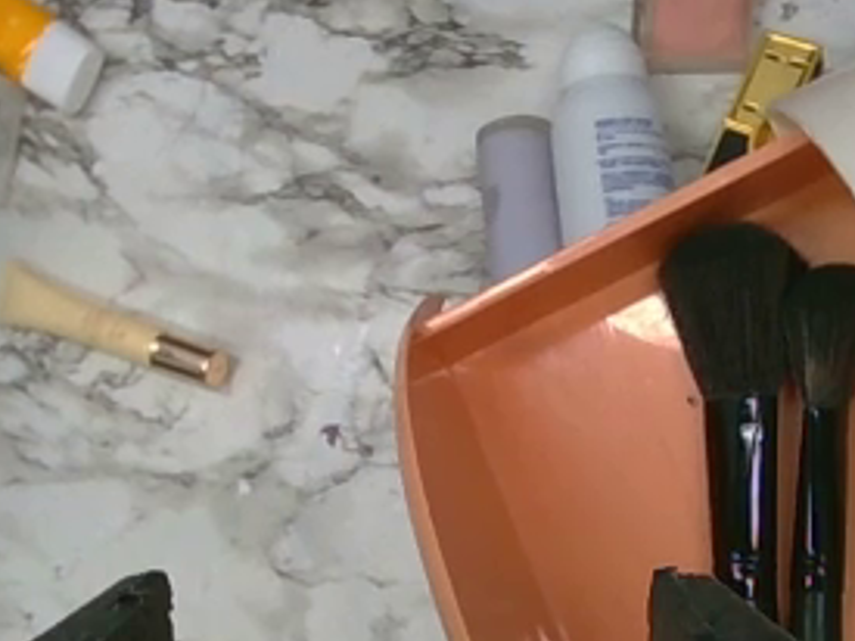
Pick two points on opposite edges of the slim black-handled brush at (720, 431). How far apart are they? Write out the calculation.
Actual size ≈ 7.2 cm
Endpoints: (712, 548), (735, 225)
Apparent size = √((735 − 712)² + (548 − 225)²) = 324 px
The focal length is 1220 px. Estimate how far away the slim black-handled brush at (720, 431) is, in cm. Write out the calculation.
Depth = focal length × actual size / apparent size = 1220 × 7.2 / 324 = 27.1 cm
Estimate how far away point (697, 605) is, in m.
0.130
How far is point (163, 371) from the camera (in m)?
0.531
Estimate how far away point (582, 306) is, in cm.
29.6
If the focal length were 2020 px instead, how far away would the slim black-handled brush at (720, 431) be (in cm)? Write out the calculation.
Depth = focal length × actual size / apparent size = 2020 × 7.2 / 324 = 44.9 cm
